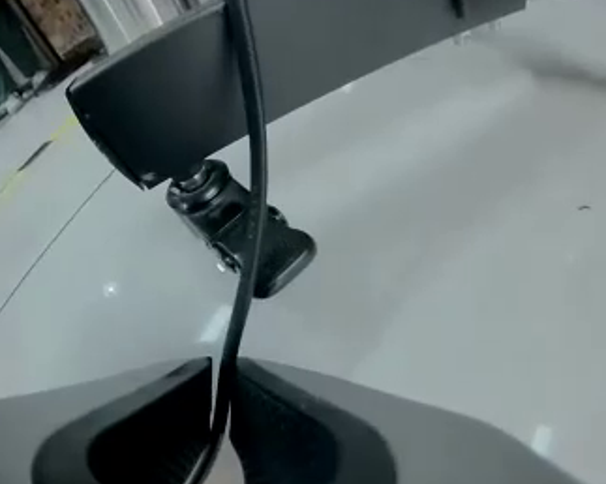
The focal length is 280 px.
nearest to cam (pixel (70, 27)|pixel (23, 17)):
Pixel (23, 17).
measured depth of pixel (173, 15):
39.5 centimeters.
pixel (175, 374) depth value:
8.8 centimeters.
farther item, pixel (160, 23) vs pixel (259, 389):
Pixel (160, 23).
depth of pixel (272, 419):
8.3 centimeters.
distance pixel (259, 389) to pixel (175, 374):
3.0 centimeters.
